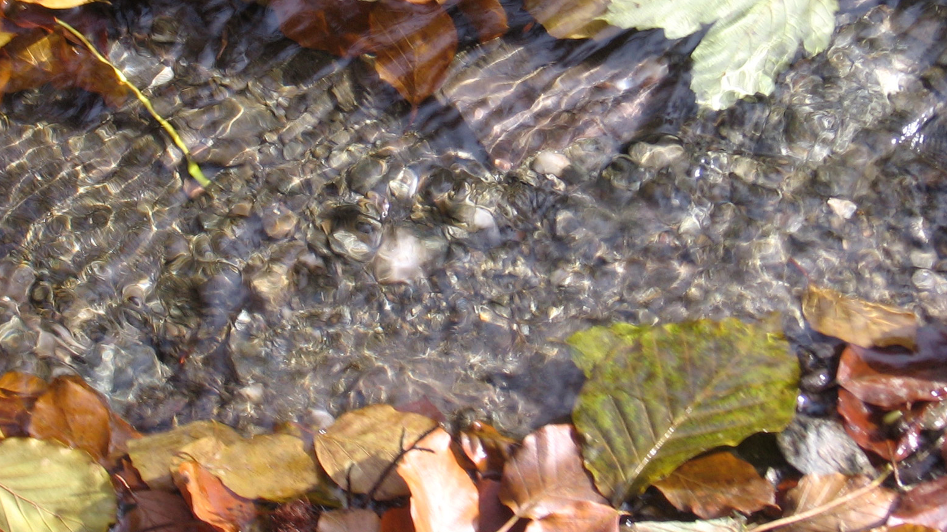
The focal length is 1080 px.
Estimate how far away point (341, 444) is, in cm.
49.7
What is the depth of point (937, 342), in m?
0.515
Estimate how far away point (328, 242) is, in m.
0.548
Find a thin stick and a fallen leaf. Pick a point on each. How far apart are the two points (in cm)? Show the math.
Thin stick: at (141, 99), depth ≈ 57.9 cm
Fallen leaf: at (46, 499), depth ≈ 48.2 cm
Difference across the image ≈ 18.4 cm
Depth difference = 57.9 − 48.2 = 9.7 cm
Distance = √(difference across the image² + depth difference²) = √(18.4² + 9.7²) = 20.8 cm
